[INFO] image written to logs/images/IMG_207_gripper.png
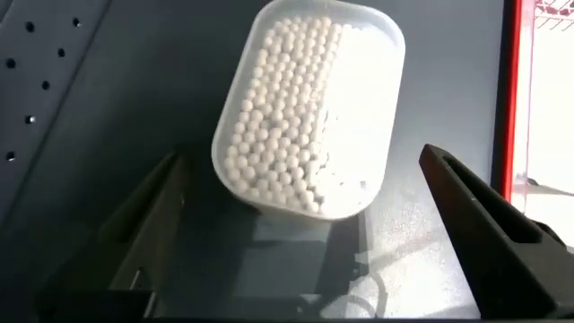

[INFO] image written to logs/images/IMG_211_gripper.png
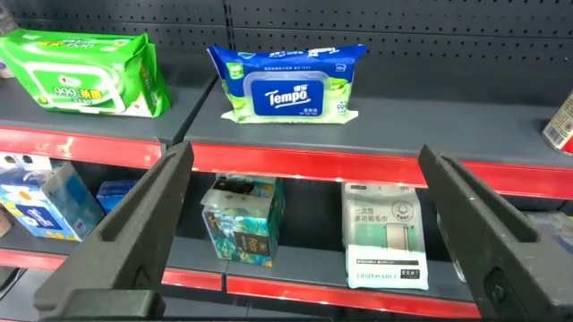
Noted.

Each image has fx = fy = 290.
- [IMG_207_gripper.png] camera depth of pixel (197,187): 19 centimeters.
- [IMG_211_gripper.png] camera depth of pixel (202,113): 47 centimeters.
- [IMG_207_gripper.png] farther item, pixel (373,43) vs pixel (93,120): Pixel (93,120).
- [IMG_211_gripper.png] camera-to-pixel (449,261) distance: 71 centimeters.
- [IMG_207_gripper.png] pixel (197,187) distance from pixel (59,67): 13 centimeters.
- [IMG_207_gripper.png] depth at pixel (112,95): 21 centimeters.
